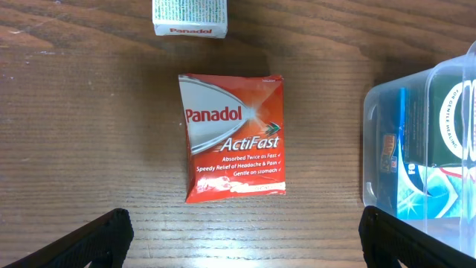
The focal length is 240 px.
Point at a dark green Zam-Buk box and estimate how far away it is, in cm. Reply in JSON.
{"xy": [445, 121], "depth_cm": 15.5}
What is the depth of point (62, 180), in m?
0.17
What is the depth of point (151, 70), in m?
0.18
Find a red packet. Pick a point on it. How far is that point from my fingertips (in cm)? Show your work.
Where the fingertips would meet: pixel (237, 219), depth ≈ 9.5 cm
Red packet: pixel (232, 104), depth ≈ 15.4 cm
Ahead = object depth - fingertip depth = 15.4 - 9.5 = 5.9 cm
Right of the fingertips ≈ -0.4 cm
Down from the fingertips ≈ -5.3 cm
Straight-line distance = √(ahead² + right² + down²) = √(5.9² + (-0.4)² + (-5.3)²) = 7.9 cm
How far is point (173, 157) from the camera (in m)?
0.18
